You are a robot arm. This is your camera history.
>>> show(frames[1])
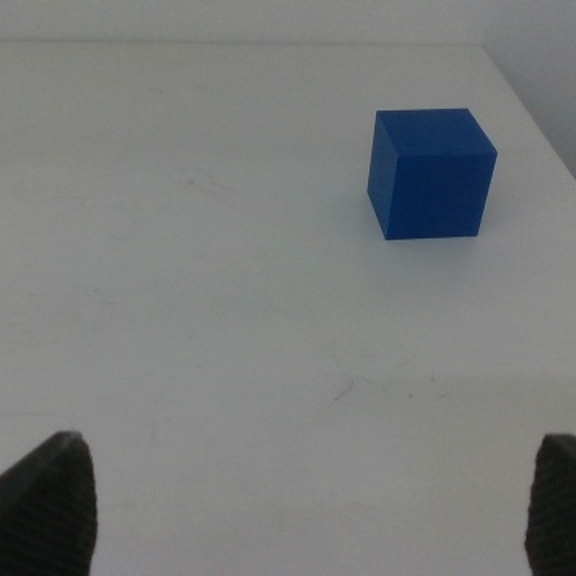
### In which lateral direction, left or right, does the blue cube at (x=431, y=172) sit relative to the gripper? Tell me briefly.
For the blue cube at (x=431, y=172), it's right.

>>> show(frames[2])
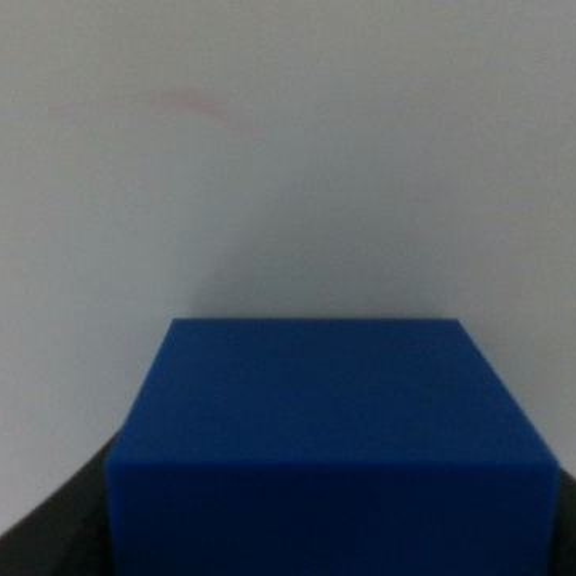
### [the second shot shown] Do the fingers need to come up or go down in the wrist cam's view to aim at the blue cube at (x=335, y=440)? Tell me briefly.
It has to go up to point at the blue cube at (x=335, y=440).

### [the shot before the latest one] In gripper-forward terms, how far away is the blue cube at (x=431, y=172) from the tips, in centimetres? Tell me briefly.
26 centimeters forward.

